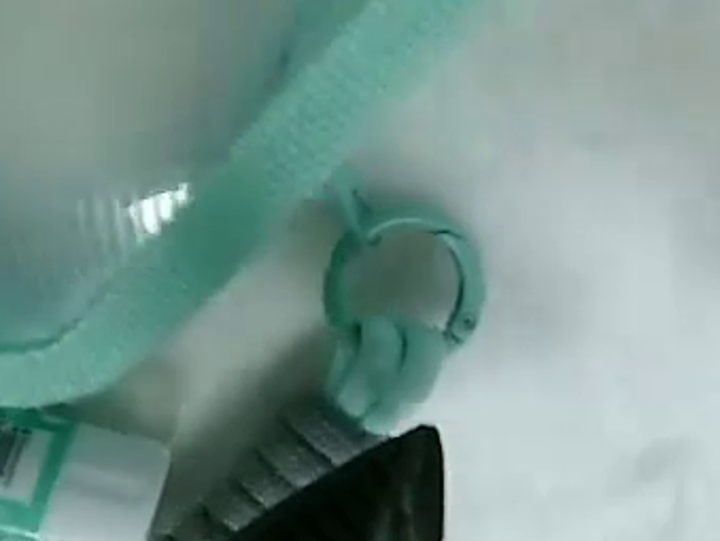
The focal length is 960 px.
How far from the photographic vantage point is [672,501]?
170mm

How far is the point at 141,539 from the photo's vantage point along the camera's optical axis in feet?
0.51

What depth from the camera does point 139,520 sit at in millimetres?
155

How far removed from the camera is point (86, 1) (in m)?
0.13

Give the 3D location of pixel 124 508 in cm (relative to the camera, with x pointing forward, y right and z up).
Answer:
(15.4, -3.6, -3.7)

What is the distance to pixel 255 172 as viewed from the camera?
0.13 metres

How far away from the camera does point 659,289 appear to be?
0.15 meters

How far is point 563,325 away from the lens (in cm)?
15.5

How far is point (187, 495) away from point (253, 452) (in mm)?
13

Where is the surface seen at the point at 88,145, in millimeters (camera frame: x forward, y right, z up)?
(137, -36, 17)

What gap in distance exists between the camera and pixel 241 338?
15.1 cm

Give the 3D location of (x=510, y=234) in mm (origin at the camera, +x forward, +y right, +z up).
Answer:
(147, 23, 6)

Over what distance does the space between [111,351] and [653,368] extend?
0.09 m

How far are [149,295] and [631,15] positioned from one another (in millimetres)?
79

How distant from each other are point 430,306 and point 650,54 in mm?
51

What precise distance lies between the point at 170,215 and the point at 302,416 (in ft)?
0.13

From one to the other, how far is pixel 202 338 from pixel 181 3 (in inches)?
1.96

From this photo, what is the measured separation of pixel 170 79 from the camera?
133mm
